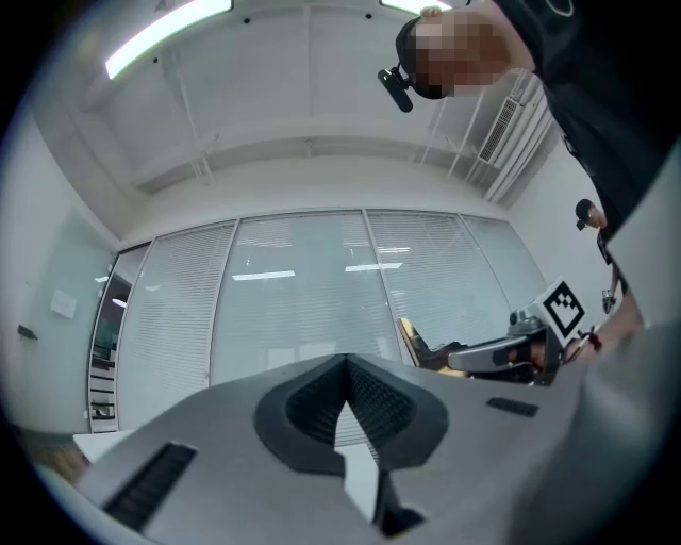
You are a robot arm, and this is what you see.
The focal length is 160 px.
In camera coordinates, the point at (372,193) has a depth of 1.5 meters.
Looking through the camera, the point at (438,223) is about 1.4 meters away.
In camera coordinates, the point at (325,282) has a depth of 1.0 meters.
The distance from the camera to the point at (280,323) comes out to 0.9 meters.
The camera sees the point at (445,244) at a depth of 1.2 meters.
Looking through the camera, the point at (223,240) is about 1.2 meters away.
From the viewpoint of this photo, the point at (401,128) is 1.5 meters away.
